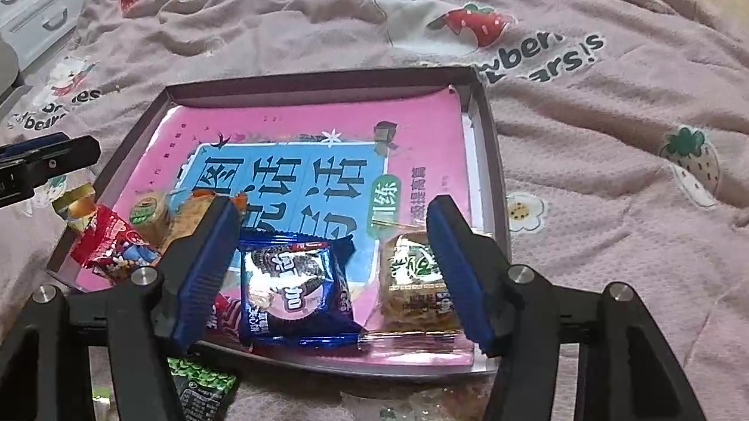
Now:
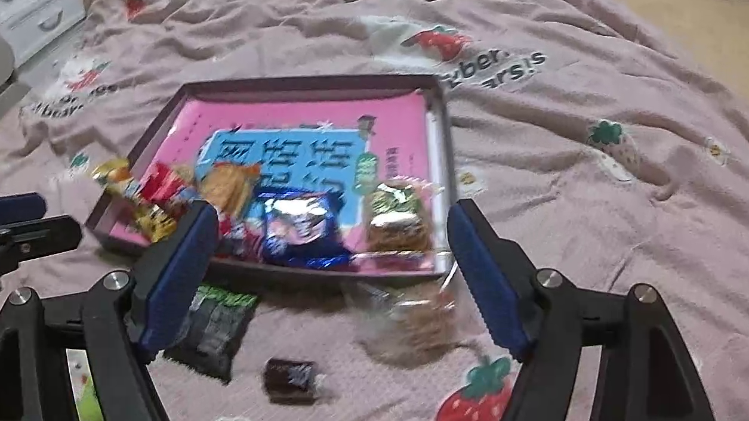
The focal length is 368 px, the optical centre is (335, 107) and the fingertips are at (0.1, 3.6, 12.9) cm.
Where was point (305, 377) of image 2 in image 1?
out of view
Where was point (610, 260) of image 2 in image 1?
[695, 321]
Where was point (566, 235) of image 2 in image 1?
[646, 287]
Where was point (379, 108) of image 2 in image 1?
[402, 112]
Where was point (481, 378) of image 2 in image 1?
out of view
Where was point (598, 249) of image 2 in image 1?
[682, 306]
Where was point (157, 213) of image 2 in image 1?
[119, 260]
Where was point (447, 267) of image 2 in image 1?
[488, 367]
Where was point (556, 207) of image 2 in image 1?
[632, 248]
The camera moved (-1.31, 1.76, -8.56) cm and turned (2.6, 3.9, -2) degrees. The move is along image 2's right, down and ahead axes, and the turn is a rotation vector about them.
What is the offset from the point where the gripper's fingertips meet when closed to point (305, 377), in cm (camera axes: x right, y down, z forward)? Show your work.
Same point in image 1: out of view, so can't triangulate
Depth by eye ≈ 16.6 cm
Right of the camera ≈ -1.7 cm
Down from the camera ≈ 15.3 cm
Offset = (right, down, depth) - fingertips = (-1.7, 15.3, 16.6) - (0.1, 3.6, 12.9) = (-1.8, 11.7, 3.7) cm
Between the fingers? no
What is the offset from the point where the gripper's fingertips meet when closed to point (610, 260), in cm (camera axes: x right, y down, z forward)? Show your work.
Same point in image 1: (695, 321)
Lens distortion: too large to triangulate
Depth by eye ≈ 18.8 cm
Right of the camera ≈ 19.4 cm
Down from the camera ≈ 10.9 cm
Offset = (right, down, depth) - fingertips = (19.4, 10.9, 18.8) - (0.1, 3.6, 12.9) = (19.3, 7.3, 5.9) cm
Between the fingers? no
